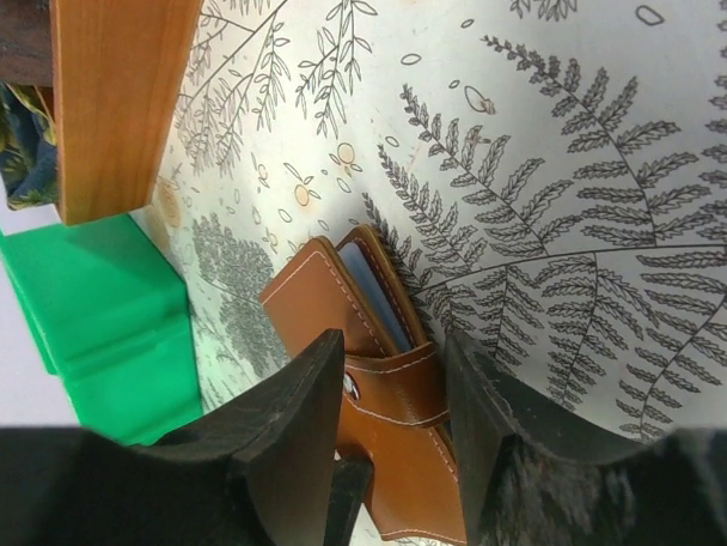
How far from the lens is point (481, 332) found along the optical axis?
141mm

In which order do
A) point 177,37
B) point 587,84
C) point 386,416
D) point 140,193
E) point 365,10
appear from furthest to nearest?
point 140,193 > point 177,37 > point 386,416 > point 365,10 > point 587,84

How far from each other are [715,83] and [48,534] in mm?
101

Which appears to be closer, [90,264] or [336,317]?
[336,317]

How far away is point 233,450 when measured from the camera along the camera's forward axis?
6.2 centimetres

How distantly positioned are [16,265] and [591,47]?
13.25 inches

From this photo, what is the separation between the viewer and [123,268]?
0.33m

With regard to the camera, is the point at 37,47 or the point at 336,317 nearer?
the point at 336,317

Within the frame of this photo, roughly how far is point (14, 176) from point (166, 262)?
92 mm

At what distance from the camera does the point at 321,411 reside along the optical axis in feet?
0.35

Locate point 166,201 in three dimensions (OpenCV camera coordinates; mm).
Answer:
(-112, -41, 303)

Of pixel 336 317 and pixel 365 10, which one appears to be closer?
pixel 365 10

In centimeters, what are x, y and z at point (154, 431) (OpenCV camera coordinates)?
(-14.8, 11.3, 37.6)

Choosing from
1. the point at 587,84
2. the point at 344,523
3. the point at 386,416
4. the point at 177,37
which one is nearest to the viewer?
the point at 587,84

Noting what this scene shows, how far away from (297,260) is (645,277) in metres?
0.10

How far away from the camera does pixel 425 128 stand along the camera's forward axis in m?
0.13

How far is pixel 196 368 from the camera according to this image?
1.238 ft

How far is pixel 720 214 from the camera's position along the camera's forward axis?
0.09m

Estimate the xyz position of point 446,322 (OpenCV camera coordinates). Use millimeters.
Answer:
(25, 15, 151)

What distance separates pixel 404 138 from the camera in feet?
0.46

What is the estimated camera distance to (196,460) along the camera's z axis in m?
0.05

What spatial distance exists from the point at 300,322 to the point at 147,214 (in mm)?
208

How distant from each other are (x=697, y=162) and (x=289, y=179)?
136mm
